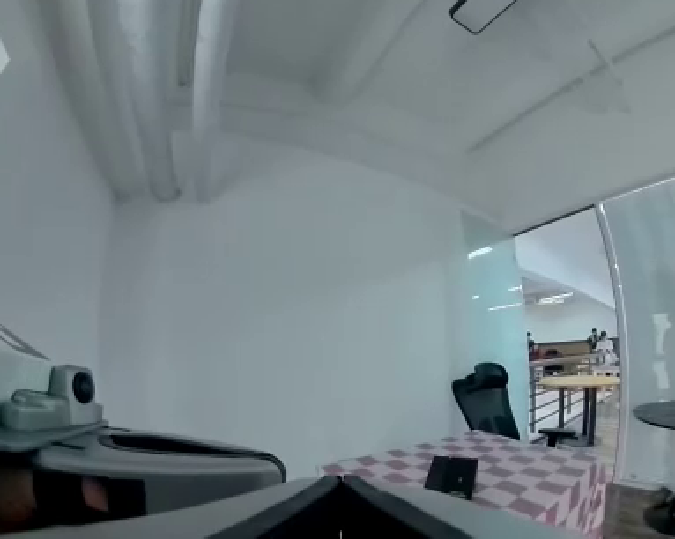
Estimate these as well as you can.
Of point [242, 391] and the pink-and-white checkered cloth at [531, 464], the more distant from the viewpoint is point [242, 391].
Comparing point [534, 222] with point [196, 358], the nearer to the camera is point [196, 358].
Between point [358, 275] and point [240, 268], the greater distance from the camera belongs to point [358, 275].
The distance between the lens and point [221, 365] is 1.19 meters.
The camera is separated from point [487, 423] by 1.29 meters.
